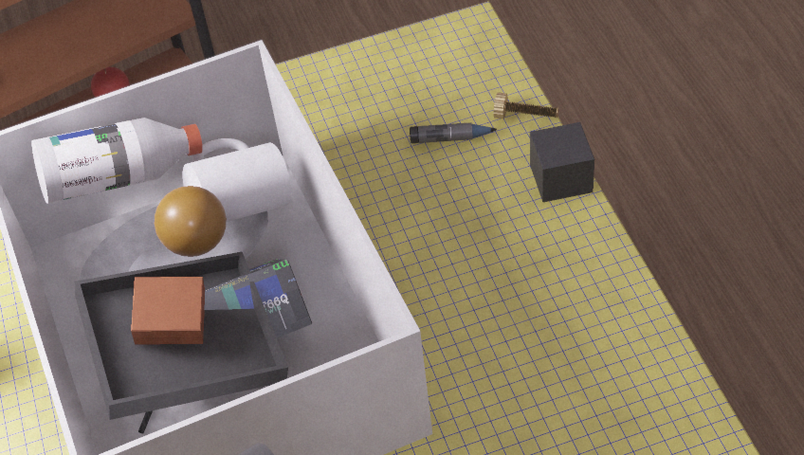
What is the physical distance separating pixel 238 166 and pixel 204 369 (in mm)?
221

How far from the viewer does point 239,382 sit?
1.149 metres

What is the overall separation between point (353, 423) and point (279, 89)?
0.355m

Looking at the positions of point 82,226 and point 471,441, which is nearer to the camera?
point 471,441

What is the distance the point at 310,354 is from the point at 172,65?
50.89 inches

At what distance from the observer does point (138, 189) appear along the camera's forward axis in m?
1.422

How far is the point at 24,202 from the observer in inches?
53.88

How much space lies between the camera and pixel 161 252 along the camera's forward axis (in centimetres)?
136.1

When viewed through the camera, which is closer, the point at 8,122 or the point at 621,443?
the point at 621,443

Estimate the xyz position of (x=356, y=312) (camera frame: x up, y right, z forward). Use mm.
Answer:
(-85, -45, 1331)

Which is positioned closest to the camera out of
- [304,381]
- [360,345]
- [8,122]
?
[304,381]

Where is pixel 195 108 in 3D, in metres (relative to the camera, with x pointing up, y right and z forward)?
(0.123, -0.213, 1.372)

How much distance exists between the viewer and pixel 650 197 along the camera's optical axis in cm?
246.1

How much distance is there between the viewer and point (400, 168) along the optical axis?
57.19 inches

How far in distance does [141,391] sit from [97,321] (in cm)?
8.9

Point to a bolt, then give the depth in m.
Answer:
[520,108], 1.471 m

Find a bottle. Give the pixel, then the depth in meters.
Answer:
(110, 156), 1.269 meters

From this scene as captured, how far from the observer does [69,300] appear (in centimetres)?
136.9

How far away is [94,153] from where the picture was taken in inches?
49.77
